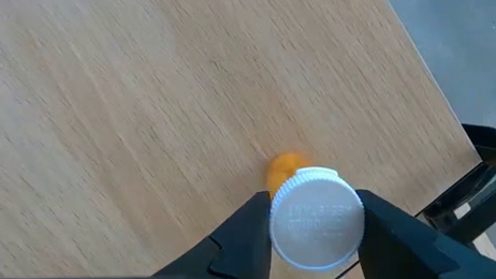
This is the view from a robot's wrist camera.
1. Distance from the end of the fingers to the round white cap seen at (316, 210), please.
1.9 centimetres
